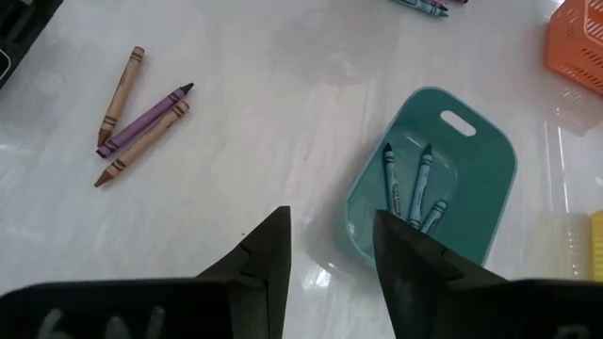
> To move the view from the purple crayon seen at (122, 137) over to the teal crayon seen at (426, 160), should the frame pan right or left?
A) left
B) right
B
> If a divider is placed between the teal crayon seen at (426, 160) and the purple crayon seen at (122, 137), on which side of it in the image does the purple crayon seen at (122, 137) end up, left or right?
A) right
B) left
B
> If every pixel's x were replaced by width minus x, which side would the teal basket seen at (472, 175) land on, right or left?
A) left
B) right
A
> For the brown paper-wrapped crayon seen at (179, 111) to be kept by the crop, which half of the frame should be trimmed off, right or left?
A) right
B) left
A
